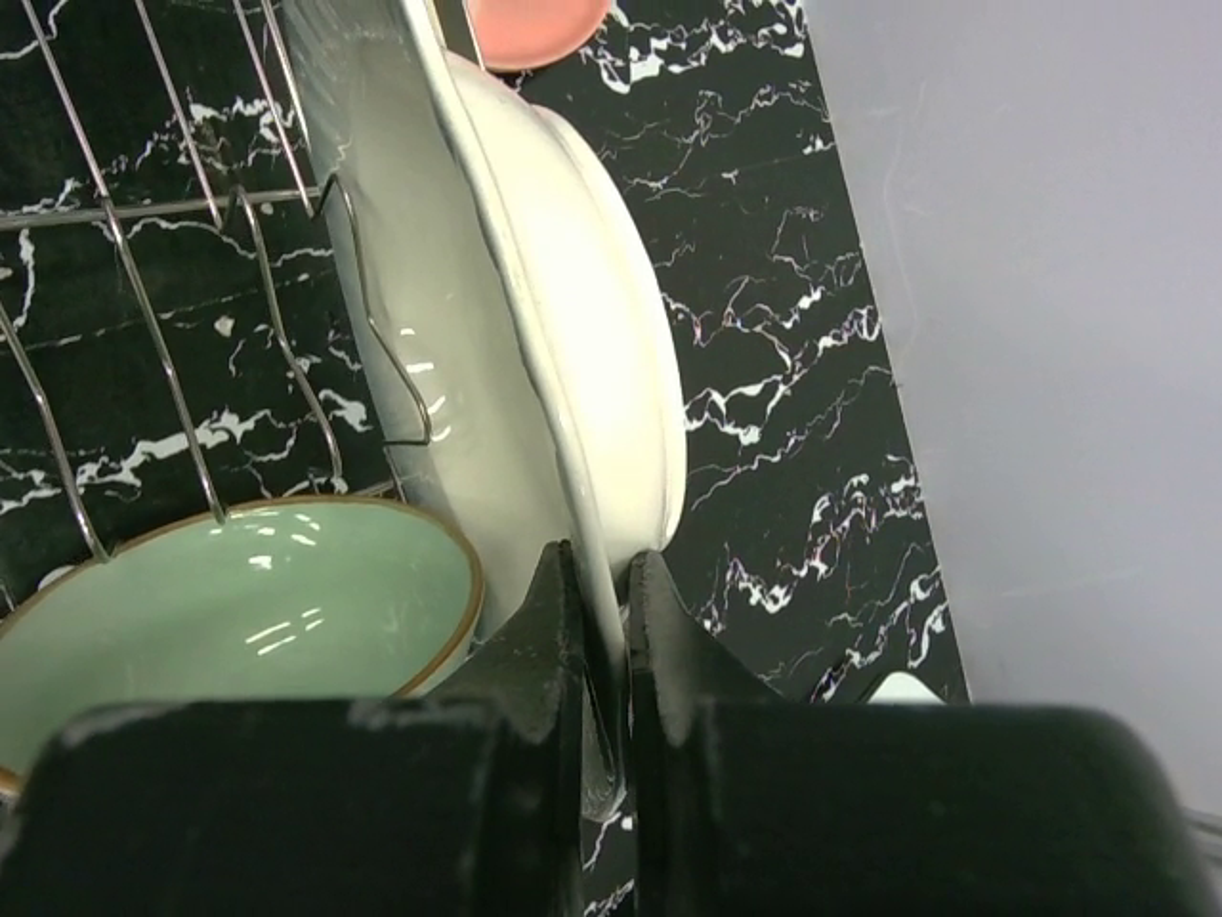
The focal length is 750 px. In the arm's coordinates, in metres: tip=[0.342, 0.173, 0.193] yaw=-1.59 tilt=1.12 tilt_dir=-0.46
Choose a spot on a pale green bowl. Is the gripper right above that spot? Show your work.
Pale green bowl: pixel (247, 610)
Spot straight below the gripper: (329, 550)
Offset right in the picture ≈ -0.021 m
Offset up in the picture ≈ -0.020 m
Picture right, in the arm's axes = (cos(yaw), sin(yaw)) = (cos(-1.59), sin(-1.59)) = (-0.019, -1.000)
Picture up, in the arm's axes = (-sin(yaw), cos(yaw)) = (1.000, -0.019)
Move = offset right × picture right + offset up × picture up = -0.021 × (-0.019, -1.000) + (-0.020) × (1.000, -0.019) = (-0.020, 0.021) m
Goal = tip + move = (0.342, 0.173) + (-0.020, 0.021) = (0.322, 0.194) m
Distance to move = √((-0.020)² + 0.021²) = 0.029 m
Lined up (within 0.02 m)? 0.029 ≥ 0.02, so no
